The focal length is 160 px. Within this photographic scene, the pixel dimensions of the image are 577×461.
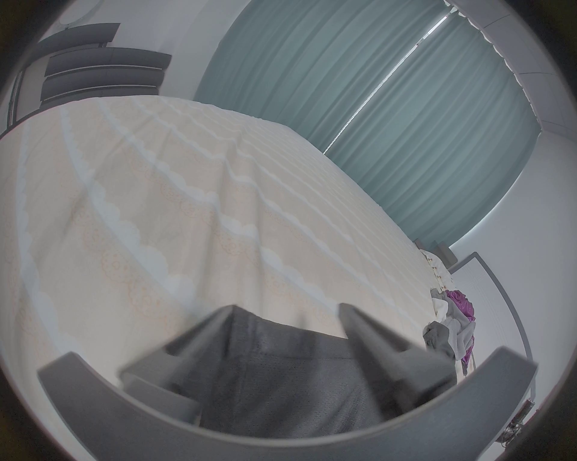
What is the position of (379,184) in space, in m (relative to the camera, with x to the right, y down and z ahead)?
(0.800, -0.411, 1.226)

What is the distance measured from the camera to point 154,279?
76 mm

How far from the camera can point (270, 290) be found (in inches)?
4.85

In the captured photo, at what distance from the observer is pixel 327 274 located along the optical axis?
0.180 metres

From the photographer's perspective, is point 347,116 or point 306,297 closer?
point 306,297

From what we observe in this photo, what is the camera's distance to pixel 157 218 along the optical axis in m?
0.101

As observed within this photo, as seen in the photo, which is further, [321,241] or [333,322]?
[321,241]

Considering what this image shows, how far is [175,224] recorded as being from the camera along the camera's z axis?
0.352 feet

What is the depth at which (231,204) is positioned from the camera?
0.157 meters

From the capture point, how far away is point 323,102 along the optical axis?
1058 mm

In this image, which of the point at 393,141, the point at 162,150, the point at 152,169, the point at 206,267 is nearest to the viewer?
the point at 206,267

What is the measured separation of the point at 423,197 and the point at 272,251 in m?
1.639

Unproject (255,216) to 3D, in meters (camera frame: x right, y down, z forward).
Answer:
(-0.036, -0.016, 0.169)

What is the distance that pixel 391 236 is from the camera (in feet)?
1.931

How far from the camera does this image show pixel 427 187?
1.087 meters

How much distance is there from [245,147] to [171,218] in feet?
0.782

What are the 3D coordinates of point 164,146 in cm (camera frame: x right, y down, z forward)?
(-16.0, -10.9, 15.4)

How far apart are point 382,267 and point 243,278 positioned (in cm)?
30.9

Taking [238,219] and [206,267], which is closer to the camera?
[206,267]

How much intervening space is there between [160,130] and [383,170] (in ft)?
4.803

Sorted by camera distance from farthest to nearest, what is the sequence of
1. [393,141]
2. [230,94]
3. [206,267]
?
[230,94]
[393,141]
[206,267]

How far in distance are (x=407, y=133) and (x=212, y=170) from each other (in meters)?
1.502

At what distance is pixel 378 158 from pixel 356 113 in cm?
41.1
